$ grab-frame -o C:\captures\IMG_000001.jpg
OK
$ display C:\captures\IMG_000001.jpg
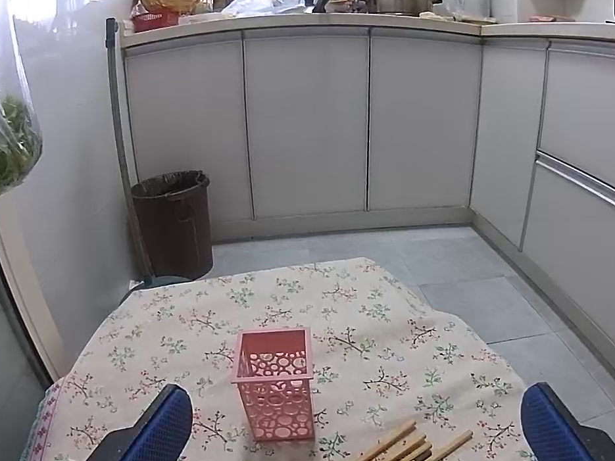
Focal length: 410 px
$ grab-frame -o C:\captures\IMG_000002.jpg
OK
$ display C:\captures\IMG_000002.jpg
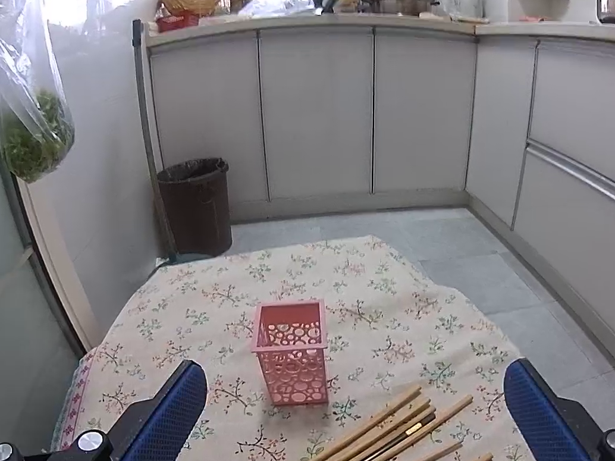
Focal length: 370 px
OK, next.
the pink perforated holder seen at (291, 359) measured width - 7.2 centimeters
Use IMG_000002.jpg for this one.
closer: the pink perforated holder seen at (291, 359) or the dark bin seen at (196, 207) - the pink perforated holder
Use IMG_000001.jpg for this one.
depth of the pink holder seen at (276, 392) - 36.9 centimeters
